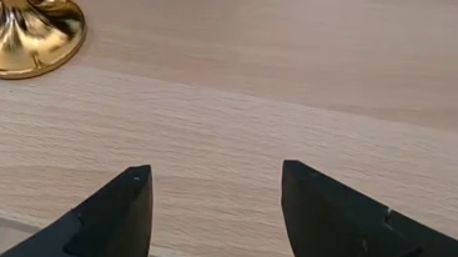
**How should I move — left/right, up/down — so the gripper aims at the gold holder at (25, 34)?**
94mm left and 21mm up in the gripper's own frame.

**How far does the hand have to reach forward to get level with the gold holder at (25, 34)?**
About 118mm, forward only.

